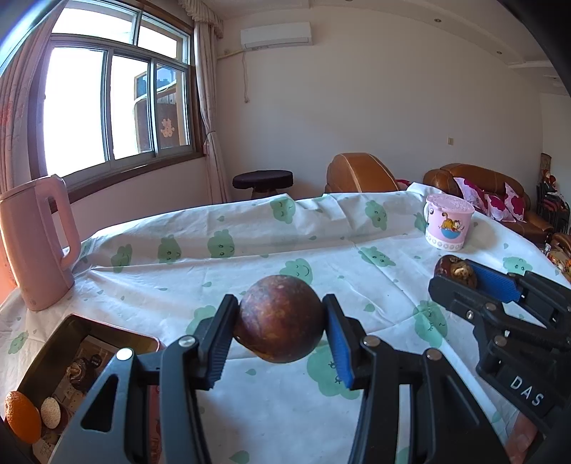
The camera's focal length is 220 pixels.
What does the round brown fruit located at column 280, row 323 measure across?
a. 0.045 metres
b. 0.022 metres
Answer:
a
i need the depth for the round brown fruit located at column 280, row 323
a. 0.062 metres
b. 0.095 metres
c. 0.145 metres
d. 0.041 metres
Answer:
b
